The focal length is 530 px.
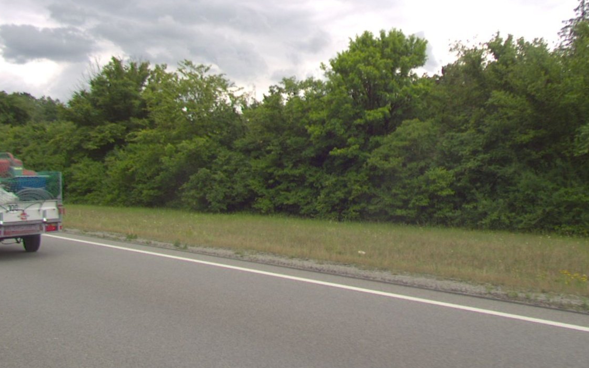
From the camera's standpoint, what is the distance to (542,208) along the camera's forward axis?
17025mm

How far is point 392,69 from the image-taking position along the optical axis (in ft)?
78.4

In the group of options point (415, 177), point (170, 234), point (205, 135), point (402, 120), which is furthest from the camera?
point (205, 135)

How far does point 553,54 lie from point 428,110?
7728mm

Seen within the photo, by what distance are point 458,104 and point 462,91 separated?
31.3 inches

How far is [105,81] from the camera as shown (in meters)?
39.9

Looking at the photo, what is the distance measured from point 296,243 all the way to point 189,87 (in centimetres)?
1917

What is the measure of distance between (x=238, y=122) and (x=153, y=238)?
58.5 ft

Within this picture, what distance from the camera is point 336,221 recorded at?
2402 centimetres

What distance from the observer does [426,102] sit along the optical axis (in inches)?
966

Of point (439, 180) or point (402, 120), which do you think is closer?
point (439, 180)

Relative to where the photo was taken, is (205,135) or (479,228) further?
(205,135)

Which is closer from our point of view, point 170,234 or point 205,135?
point 170,234

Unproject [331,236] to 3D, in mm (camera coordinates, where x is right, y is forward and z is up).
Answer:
(1192, 16651, -1625)

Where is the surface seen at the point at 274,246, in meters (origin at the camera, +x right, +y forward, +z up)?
(-0.51, 13.94, -1.61)

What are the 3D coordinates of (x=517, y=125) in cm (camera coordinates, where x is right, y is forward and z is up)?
(843, 1924, 214)

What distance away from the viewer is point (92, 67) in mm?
43688

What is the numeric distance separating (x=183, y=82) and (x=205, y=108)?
7.90 feet

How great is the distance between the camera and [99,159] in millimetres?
42693

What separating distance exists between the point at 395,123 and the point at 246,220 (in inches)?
329

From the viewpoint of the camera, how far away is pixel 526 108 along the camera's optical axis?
17968mm

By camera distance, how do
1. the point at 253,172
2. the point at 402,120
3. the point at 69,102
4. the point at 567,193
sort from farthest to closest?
the point at 69,102 → the point at 253,172 → the point at 402,120 → the point at 567,193

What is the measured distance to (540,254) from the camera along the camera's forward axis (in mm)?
12435
